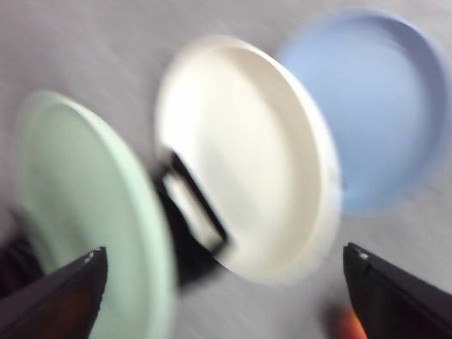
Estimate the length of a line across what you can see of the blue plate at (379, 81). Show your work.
Real size ≈ 18.5 cm
Opposite edges: (342, 14), (416, 186)
Apparent size = √((416 − 342)² + (186 − 14)²) = 187 px
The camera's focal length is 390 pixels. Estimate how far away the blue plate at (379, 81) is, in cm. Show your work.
Depth = focal length × real size / apparent size = 390 × 18.5 / 187 = 38.6 cm
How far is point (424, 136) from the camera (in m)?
0.38
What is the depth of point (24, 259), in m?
0.34
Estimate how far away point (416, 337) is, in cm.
9.3
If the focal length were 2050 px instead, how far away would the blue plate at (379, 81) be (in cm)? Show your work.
Depth = focal length × real size / apparent size = 2050 × 18.5 / 187 = 202.8 cm
